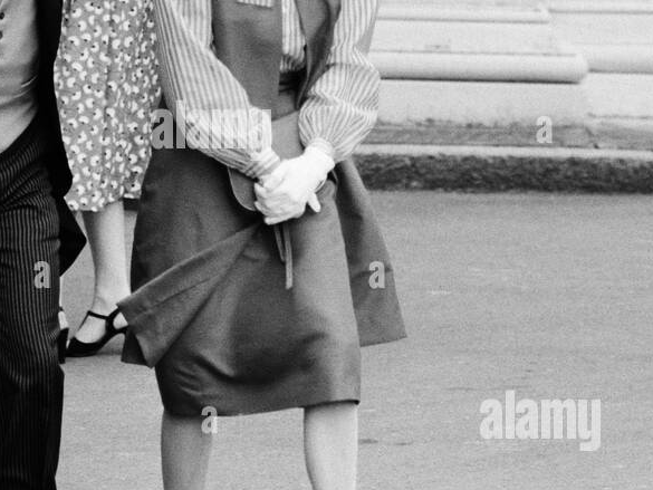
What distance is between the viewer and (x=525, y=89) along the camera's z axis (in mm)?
24815

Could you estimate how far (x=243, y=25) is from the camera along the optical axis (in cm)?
1303

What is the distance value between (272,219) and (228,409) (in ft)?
1.50

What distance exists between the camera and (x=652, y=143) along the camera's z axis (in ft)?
80.9

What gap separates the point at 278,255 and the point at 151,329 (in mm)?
349

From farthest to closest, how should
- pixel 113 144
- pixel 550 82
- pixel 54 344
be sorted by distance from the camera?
1. pixel 550 82
2. pixel 113 144
3. pixel 54 344

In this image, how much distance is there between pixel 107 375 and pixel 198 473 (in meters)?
4.73

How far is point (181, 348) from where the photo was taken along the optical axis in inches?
506

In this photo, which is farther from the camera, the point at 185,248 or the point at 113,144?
the point at 113,144

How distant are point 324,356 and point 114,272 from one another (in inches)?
213

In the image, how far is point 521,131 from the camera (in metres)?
24.8

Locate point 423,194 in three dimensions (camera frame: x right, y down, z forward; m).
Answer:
(0.42, -0.21, 23.70)

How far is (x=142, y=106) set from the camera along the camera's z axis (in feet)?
58.1

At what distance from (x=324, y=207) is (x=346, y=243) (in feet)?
0.68

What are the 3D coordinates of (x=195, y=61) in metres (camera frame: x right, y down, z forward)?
(-0.30, -0.43, 12.88)

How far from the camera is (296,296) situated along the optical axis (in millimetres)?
12824

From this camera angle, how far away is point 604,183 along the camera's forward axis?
23.8 metres

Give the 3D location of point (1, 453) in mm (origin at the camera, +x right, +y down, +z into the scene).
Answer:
(-745, 479, 12689)

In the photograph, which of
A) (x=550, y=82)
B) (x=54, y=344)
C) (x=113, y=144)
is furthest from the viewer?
(x=550, y=82)

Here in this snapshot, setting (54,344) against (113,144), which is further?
(113,144)

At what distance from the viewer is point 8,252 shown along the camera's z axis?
1293cm

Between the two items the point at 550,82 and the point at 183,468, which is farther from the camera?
the point at 550,82

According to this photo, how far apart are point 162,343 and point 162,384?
0.14 metres
